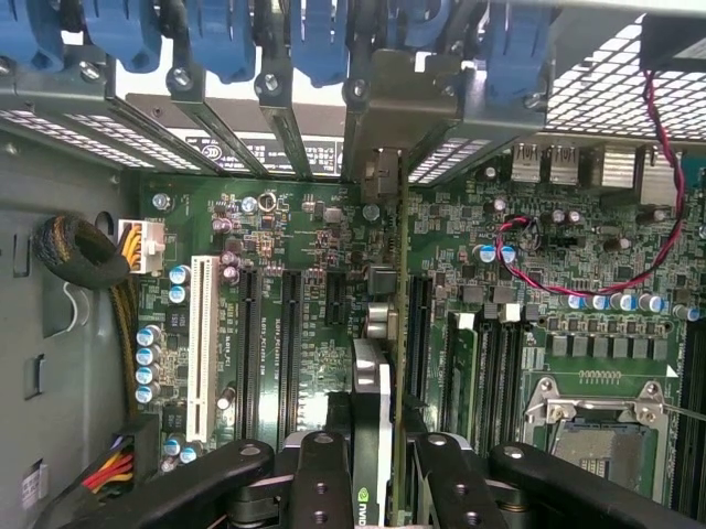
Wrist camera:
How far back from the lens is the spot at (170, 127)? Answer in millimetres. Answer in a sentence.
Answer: From the lens, the spot at (170, 127) is about 127 millimetres away.
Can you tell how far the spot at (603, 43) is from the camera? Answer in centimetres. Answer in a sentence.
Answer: The z-distance from the camera to the spot at (603, 43) is 9.8 centimetres.
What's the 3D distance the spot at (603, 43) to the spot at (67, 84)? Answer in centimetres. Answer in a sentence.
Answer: distance from the spot at (603, 43) to the spot at (67, 84) is roughly 12.2 centimetres
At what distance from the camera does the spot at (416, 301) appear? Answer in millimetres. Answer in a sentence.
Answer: From the viewpoint of this photo, the spot at (416, 301) is 209 millimetres away.
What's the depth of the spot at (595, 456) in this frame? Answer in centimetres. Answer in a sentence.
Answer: In camera coordinates, the spot at (595, 456) has a depth of 21.9 centimetres.
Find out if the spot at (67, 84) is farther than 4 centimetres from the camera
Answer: yes
